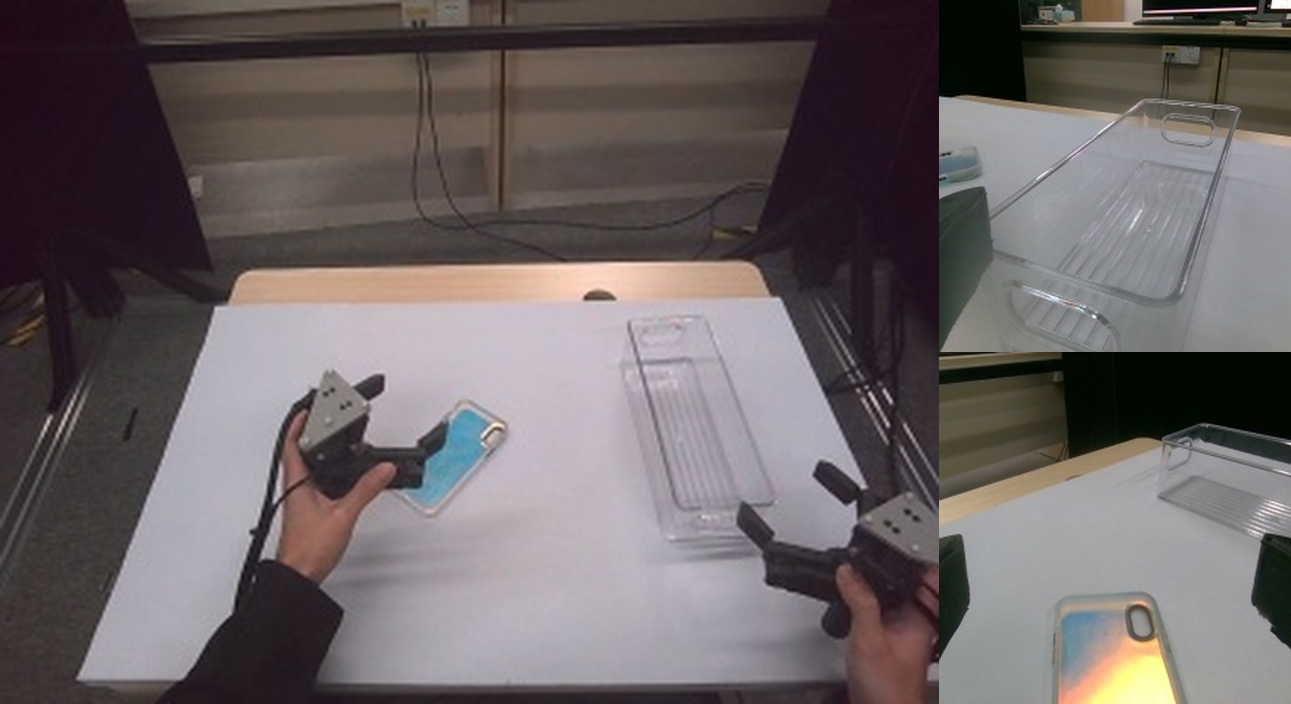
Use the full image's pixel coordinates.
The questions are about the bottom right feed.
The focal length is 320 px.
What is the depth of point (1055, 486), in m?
0.414
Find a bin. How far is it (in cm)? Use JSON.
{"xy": [1279, 484], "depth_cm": 29.7}
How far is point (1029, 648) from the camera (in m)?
0.212
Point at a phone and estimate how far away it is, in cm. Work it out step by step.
Position in the image: (1117, 653)
Opposite edges: (1054, 648), (1170, 648)
Span in pixels = 1170 - 1054 = 116 px
Actual span ≈ 7.7 cm
Distance = focal length · actual span / span in pixels = 320 · 7.7 / 116 = 21.2 cm
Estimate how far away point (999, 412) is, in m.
1.544
